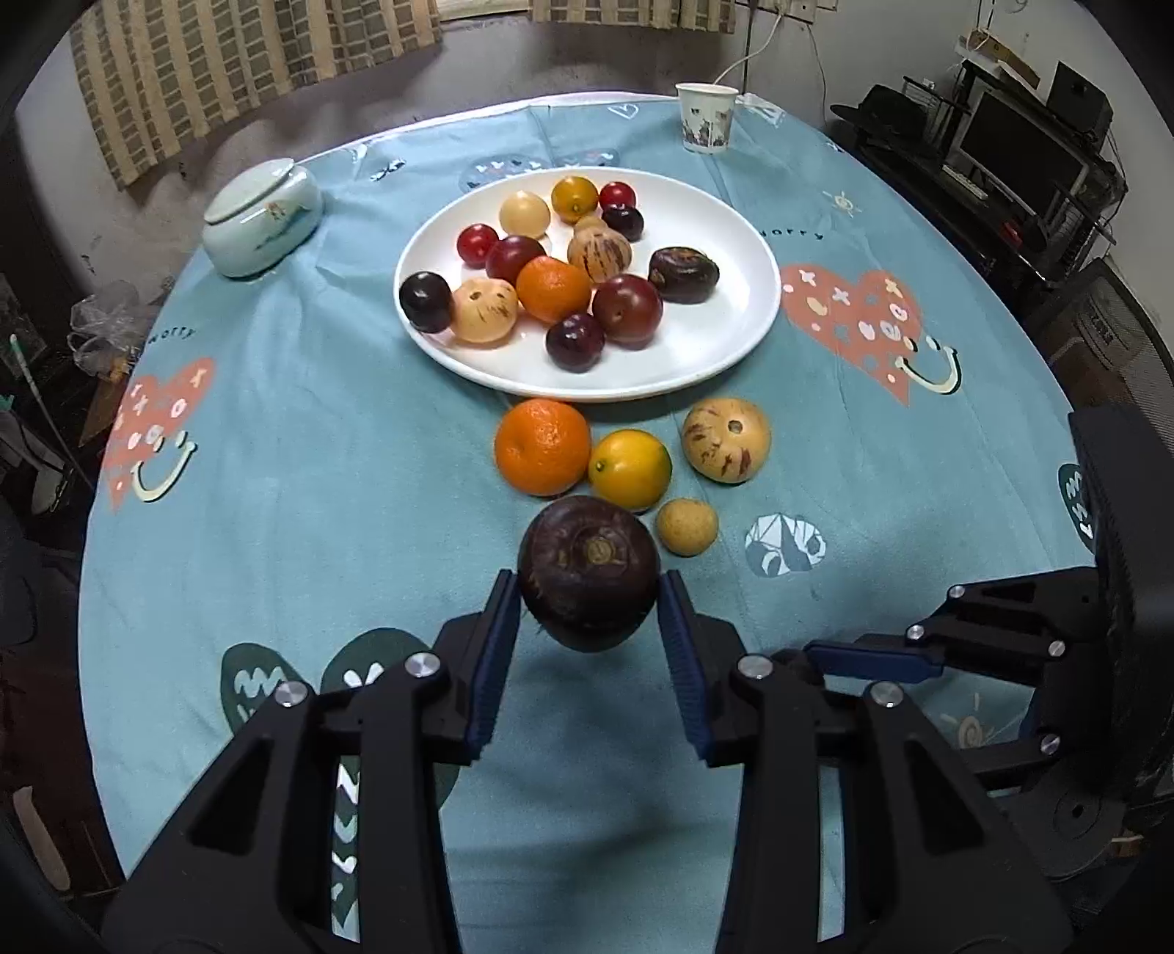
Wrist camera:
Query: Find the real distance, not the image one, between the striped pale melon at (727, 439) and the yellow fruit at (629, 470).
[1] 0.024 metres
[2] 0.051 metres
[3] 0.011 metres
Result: 2
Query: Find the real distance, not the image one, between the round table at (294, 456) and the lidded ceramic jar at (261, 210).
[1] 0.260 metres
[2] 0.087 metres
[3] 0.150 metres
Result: 1
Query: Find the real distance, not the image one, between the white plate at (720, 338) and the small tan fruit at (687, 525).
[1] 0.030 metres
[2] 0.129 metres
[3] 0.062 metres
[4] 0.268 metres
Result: 2
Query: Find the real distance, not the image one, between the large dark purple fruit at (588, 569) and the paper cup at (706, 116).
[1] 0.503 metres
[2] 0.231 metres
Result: 1
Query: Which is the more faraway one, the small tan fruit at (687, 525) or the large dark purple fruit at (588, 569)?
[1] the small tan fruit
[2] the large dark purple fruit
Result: 1
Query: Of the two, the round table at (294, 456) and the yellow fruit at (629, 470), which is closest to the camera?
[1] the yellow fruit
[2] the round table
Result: 1
